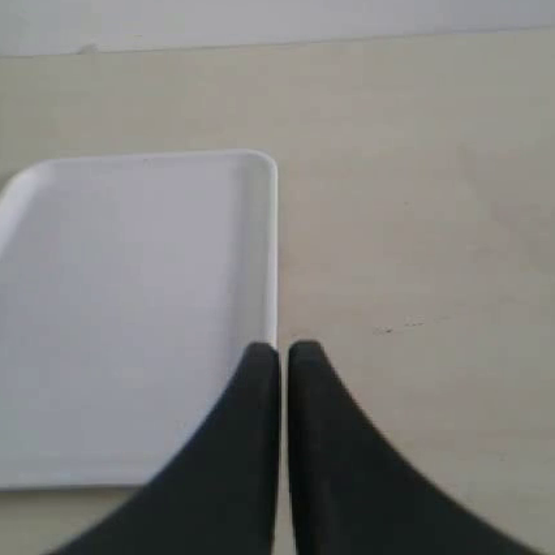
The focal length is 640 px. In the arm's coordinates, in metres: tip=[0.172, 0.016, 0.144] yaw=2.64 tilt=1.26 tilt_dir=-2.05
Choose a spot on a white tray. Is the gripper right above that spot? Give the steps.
White tray: pixel (94, 321)
Going straight down, the gripper lands: below the picture
Offset right in the picture ≈ -0.124 m
Offset up in the picture ≈ 0.190 m
Picture right, in the arm's axes = (cos(yaw), sin(yaw)) = (cos(2.64), sin(2.64)) = (-0.877, 0.481)
Picture up, in the arm's axes = (-sin(yaw), cos(yaw)) = (-0.481, -0.877)
Move = offset right * picture right + offset up * picture up = -0.124 * (-0.877, 0.481) + 0.190 * (-0.481, -0.877) = (0.017, -0.226) m
New position = tip + move = (0.172, 0.016) + (0.017, -0.226) = (0.189, -0.210) m
Distance to move = sqrt(0.017^2 + (-0.226)^2) = 0.227 m
Lined up (within 0.02 m)? 0.227 >= 0.02, so no
